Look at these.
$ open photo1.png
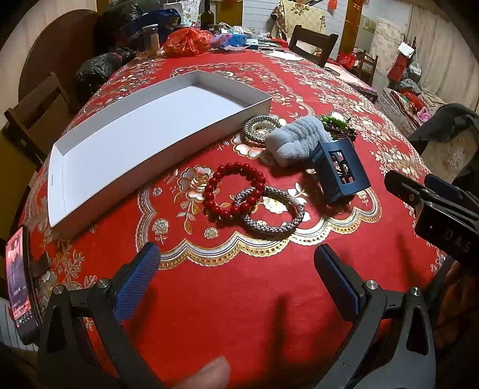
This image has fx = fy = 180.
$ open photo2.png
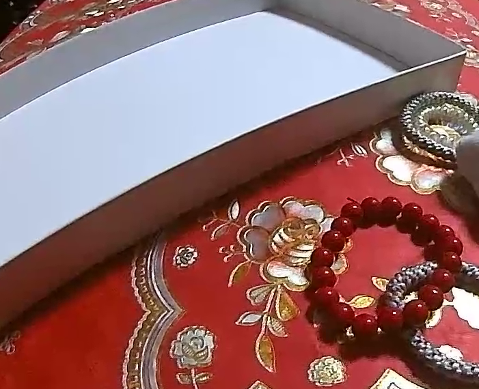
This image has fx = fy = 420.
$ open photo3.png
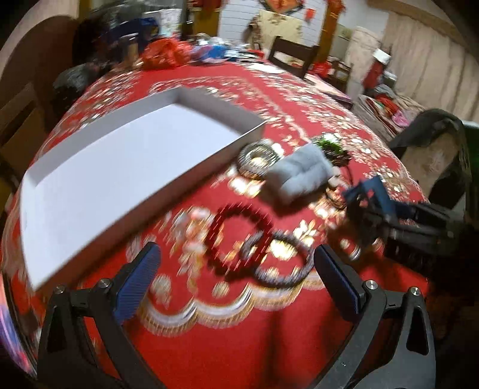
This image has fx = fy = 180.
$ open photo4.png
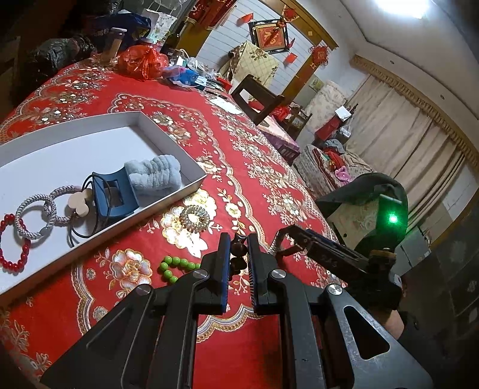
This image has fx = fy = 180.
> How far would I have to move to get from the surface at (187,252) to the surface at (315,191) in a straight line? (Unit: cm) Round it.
274 centimeters
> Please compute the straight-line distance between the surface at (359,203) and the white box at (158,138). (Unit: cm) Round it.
120 centimeters
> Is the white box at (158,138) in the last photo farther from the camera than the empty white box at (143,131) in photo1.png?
yes
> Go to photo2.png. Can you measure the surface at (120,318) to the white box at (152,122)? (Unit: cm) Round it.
13 centimeters
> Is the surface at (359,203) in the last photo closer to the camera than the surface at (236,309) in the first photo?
no
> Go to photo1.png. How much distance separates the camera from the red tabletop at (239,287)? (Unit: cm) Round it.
13 centimeters
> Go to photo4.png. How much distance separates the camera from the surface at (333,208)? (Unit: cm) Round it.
118 centimeters
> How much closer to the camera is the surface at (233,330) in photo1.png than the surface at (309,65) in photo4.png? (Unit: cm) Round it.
263 centimeters
